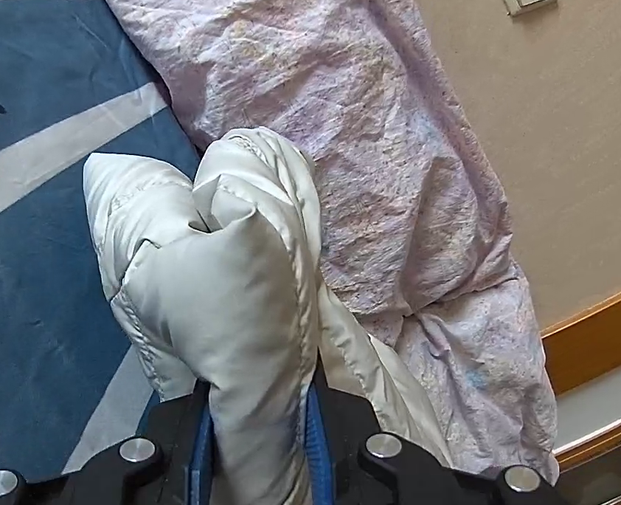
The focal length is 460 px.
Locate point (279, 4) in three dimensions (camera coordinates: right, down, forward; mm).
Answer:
(-26, -243, 400)

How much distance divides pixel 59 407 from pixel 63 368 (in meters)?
0.021

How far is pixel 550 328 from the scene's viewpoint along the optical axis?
0.733m

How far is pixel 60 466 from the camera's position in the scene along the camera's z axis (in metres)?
0.160

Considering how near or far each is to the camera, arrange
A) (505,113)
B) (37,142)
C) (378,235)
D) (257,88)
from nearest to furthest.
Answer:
(37,142) → (257,88) → (378,235) → (505,113)

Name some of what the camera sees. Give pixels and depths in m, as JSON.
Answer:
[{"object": "puffy cream-white padded jacket", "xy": [234, 298], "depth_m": 0.093}, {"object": "crumpled pink floral quilt", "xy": [324, 77], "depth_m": 0.429}]

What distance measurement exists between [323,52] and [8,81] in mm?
300

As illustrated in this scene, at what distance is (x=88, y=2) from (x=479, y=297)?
0.607 m

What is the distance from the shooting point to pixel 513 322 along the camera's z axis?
2.015ft

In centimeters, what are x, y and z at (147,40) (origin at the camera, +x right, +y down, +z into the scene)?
(-14.4, -19.2, 35.9)

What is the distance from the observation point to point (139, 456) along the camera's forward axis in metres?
0.071

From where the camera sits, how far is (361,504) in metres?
0.067

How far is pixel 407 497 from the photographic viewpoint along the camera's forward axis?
0.064 meters

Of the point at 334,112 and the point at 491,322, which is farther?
the point at 491,322

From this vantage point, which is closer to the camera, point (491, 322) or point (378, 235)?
point (378, 235)

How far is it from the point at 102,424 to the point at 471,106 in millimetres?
601

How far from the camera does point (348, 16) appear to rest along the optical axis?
44.2 centimetres

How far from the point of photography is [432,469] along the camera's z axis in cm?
7.1
